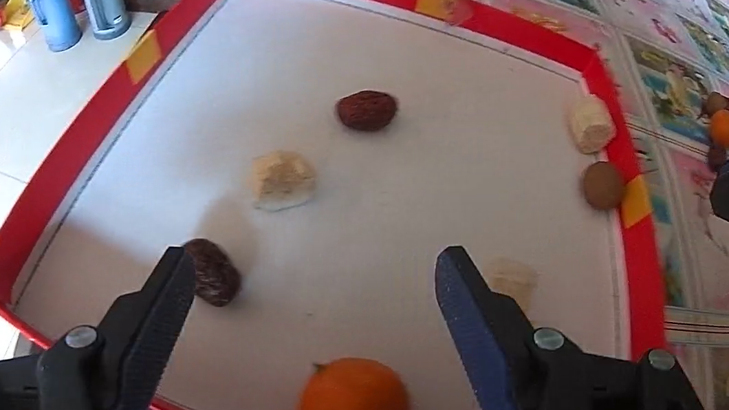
Q: To keep a tool well away from the pale chunk, on which side of the brown round fruit seen at <604, 185> should it wait, right or left in the image?
A: right
Q: After turning the printed photo 360 degrees, which side of the brown round fruit seen at <604, 185> is the pale chunk on, left or right?
A: left
Q: To make the orange seen at <354, 408> as far from the camera as the pale chunk, which way would the orange seen at <354, 408> need to move, away from the camera or toward the camera?
A: away from the camera
Q: If an ultrasonic sensor beside the lens pinged both, which echo would return first: the orange seen at <354, 408> or the brown round fruit seen at <604, 185>?
A: the orange
Q: To keep the orange seen at <354, 408> from colliding with the dark date, which sideways direction in the image should it not be moved, right or left?
A: left
Q: With only leftward moves allowed in the camera's view, which of the orange seen at <354, 408> or the dark date should be moved to close the gap between them?
A: the orange
